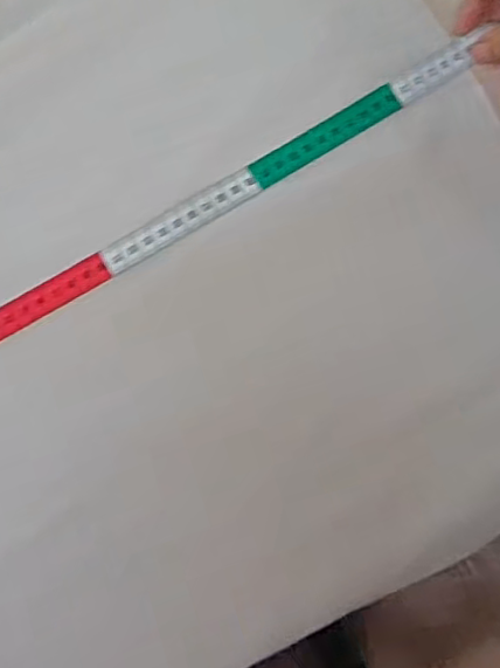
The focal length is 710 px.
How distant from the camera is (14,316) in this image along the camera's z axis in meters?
0.383

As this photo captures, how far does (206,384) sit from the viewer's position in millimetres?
401

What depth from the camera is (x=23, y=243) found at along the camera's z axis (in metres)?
0.393

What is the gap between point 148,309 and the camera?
394 mm

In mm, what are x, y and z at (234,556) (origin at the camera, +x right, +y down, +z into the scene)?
(-10, 116, 388)

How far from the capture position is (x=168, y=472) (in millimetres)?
389

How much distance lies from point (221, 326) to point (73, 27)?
211mm

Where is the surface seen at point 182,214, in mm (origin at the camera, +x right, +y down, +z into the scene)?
(-39, -69, 401)

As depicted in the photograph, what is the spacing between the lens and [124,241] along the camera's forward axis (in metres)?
0.398

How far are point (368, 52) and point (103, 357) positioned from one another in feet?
0.792

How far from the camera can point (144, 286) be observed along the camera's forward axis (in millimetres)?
393

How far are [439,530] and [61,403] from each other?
0.208 meters

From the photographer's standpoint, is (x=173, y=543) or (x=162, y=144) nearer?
(x=173, y=543)

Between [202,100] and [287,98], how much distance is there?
0.173 ft

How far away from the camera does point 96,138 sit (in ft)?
1.365

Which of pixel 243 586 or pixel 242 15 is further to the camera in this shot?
pixel 242 15

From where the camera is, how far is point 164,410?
394 mm

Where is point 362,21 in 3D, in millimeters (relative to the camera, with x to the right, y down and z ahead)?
(69, -192, 428)

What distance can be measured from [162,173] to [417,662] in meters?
0.302

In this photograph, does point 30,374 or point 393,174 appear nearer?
point 30,374

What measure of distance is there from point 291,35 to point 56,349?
0.240m
